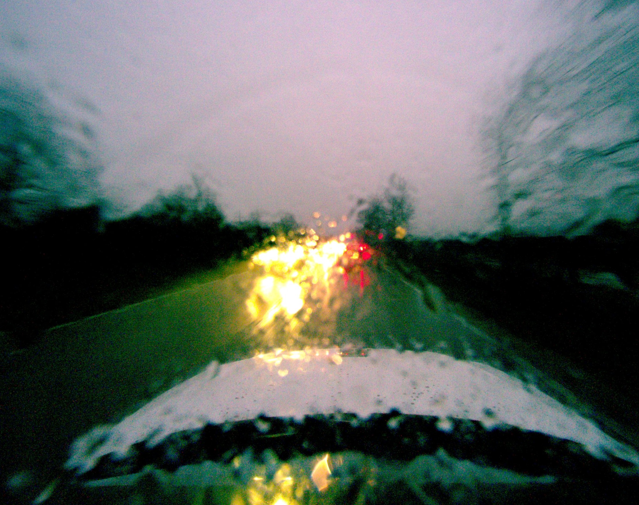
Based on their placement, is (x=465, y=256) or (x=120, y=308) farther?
(x=465, y=256)

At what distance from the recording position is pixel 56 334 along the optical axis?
18.0ft

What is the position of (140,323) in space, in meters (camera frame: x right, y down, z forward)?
(-3.51, 1.37, 6.00)

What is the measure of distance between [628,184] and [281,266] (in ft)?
48.8

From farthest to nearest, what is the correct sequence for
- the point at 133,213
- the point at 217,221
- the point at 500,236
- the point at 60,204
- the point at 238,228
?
the point at 238,228 > the point at 217,221 > the point at 133,213 > the point at 60,204 > the point at 500,236

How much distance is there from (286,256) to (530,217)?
12.3 metres

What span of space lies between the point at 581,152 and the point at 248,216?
1252 inches

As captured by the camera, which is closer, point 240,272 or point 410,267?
point 240,272

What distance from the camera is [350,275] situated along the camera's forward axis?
63.4 ft

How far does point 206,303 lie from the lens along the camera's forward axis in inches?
300

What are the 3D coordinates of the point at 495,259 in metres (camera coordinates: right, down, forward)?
(7.75, 0.33, 11.77)

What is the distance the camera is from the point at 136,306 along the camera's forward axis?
26.0 feet

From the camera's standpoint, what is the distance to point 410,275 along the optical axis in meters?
13.1

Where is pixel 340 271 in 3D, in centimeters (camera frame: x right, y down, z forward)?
(154, 123, 1938)

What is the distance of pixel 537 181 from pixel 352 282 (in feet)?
39.8

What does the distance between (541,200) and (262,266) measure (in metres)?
15.7

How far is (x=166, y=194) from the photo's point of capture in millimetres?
18610

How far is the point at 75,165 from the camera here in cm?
1209

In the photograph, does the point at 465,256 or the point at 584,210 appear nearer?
the point at 584,210

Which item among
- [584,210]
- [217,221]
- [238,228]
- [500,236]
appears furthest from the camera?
[238,228]

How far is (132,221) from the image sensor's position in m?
15.9

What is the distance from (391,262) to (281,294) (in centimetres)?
1300

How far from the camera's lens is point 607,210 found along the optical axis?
236 inches
